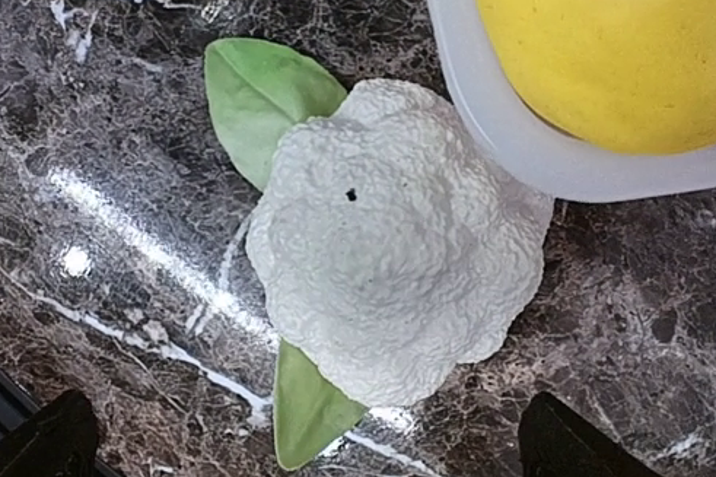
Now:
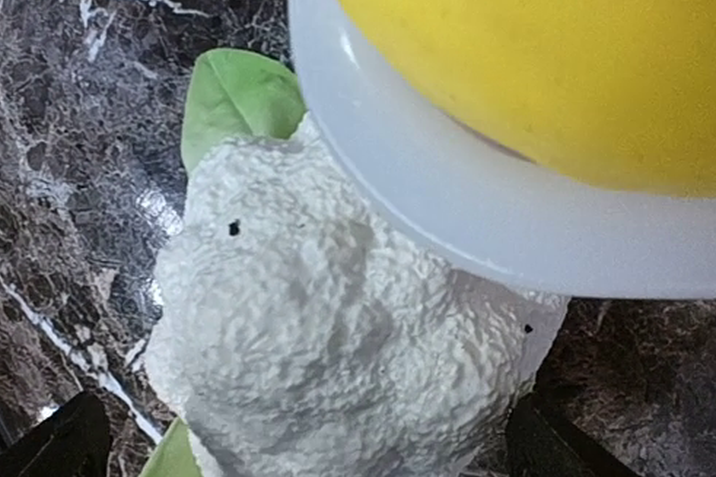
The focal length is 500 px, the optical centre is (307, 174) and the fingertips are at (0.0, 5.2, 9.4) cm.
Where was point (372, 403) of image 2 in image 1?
[468, 290]
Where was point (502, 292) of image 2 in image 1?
[521, 204]
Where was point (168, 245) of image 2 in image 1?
[274, 217]
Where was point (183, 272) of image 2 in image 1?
[306, 235]
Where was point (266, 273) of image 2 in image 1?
[396, 221]
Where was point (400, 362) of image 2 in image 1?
[480, 260]
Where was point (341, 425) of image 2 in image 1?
[453, 310]
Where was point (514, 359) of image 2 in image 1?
[540, 244]
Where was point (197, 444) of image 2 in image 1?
[334, 364]
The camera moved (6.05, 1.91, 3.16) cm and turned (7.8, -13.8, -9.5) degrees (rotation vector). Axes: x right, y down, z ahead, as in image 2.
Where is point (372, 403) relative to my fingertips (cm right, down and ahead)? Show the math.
Same point in image 1: (468, 290)
Lens distortion: noticeable, but triangulation still works here
Without the rotation = (468, 290) rotated by (-7.8, 13.8, 9.5) degrees = (595, 424)
Shift in x = 595 − 372 = 223 px
Pixels from centre = 595 − 307 = 288 px
Depth = (focal length × move right − pixels from centre × move ahead) / shift = (500 × 6.05 − 288 × 3.16) / 223 = (3025 − 910.08) / 223 = 2114.92 / 223 = 9.5 cm
Right of the camera ≈ 1.3 cm
Down from the camera ≈ 4.7 cm
From the fingertips = (right, down, depth) − fingertips = (1.3, 4.7, 9.5) − (0.0, 5.2, 9.4) = (1.3, -0.5, 0.1) cm
Would closing now pinch that exact spot? yes
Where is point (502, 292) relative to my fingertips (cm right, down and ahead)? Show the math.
Same point in image 1: (521, 204)
Lens distortion: noticeable, but triangulation still works here
Without the rotation = (521, 204) rotated by (-7.8, 13.8, 9.5) degrees = (675, 336)
Shift in x = 675 − 502 = 173 px
Pixels from centre = 675 − 307 = 368 px
Depth = (focal length × move right − pixels from centre × move ahead) / shift = (500 × 6.05 − 368 × 3.16) / 173 = (3025 − 1162.88) / 173 = 1862.12 / 173 = 10.8 cm
Right of the camera ≈ 4.5 cm
Down from the camera ≈ 2.7 cm
From the fingertips = (right, down, depth) − fingertips = (4.5, 2.7, 10.8) − (0.0, 5.2, 9.4) = (4.5, -2.5, 1.4) cm
Would closing now pinch that exact spot? no
